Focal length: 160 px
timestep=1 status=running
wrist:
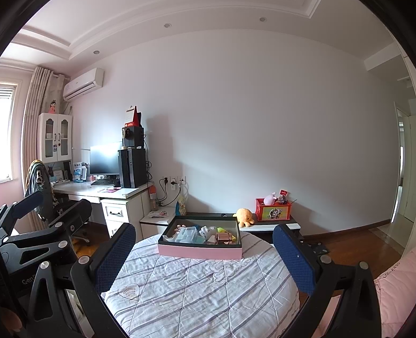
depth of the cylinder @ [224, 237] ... 0.52 m.
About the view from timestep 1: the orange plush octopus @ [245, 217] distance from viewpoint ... 1.35 m.
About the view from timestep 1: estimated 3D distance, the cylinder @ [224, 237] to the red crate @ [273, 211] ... 1.05 m.
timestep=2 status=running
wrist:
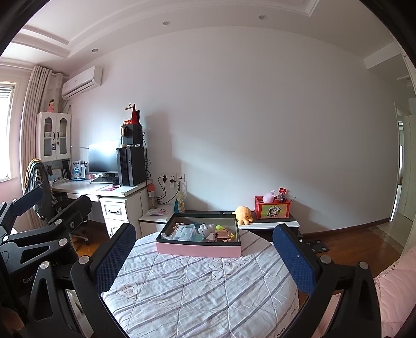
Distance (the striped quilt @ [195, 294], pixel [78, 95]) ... 2.80 m.
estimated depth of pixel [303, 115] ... 1.49 m.
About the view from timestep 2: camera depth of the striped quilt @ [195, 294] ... 0.31 m.
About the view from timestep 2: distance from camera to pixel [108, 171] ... 1.59 m.
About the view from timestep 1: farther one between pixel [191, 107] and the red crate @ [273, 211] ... Pixel [191, 107].
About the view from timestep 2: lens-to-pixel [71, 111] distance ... 1.77 m.
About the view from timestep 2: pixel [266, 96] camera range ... 1.52 m.
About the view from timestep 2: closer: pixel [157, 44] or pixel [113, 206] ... Pixel [113, 206].
